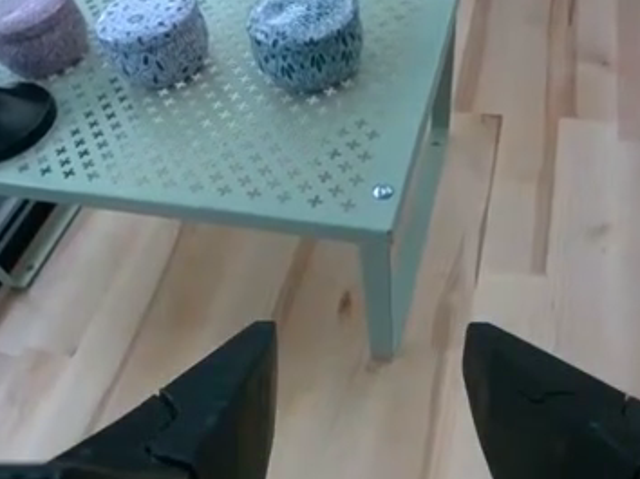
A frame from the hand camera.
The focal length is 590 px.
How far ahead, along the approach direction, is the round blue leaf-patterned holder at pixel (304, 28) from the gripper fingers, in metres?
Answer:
0.219 metres.
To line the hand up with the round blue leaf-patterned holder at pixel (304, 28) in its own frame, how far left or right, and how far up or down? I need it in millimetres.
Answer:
Left 19 millimetres / up 56 millimetres.
